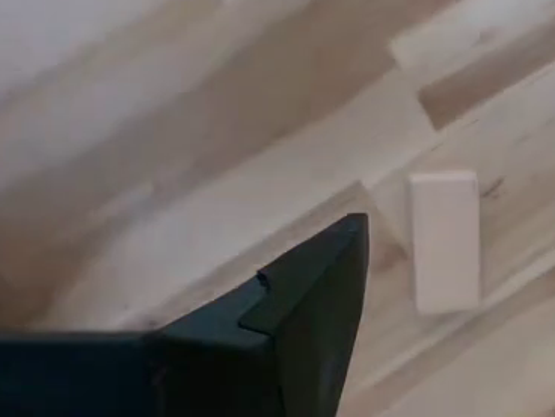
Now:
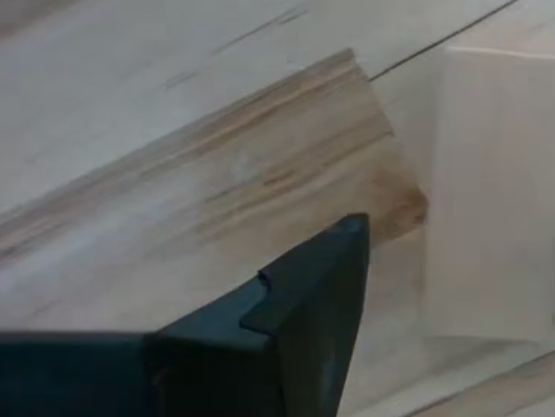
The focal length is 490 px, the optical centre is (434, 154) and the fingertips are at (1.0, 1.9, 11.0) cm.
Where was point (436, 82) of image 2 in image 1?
[402, 191]
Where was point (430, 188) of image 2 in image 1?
[410, 245]
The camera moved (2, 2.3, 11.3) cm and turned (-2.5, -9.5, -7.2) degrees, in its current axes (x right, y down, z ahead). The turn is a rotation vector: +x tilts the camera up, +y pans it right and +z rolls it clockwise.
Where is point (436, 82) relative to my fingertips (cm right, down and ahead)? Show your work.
In image 1: (402, 191)
Lens distortion: small
With the camera's turn undone = (402, 191) rotated by (2.5, 9.5, 7.2) degrees = (480, 170)
Disparity in y = 170 - 82 = 88 px
Pixels from centre = 170 - 154 = 16 px
Depth = (focal length × move down - pixels from centre × move ahead) / disparity = (490 × 2.3 - 16 × 11.3) / 88 = (1127 - 180.8) / 88 = 946.2 / 88 = 10.8 cm
Right of the camera = (x - centre x) × depth / focal length = (436 - 434) × 10.8 / 490 = 0.0 cm
Down from the camera = (y - centre y) × depth / focal length = (82 - 154) × 10.8 / 490 = -1.6 cm
From the fingertips = (right, down, depth) - fingertips = (0.0, -1.6, 10.8) - (1.0, 1.9, 11.0) = (-1.0, -3.5, -0.2) cm
Between the fingers? no
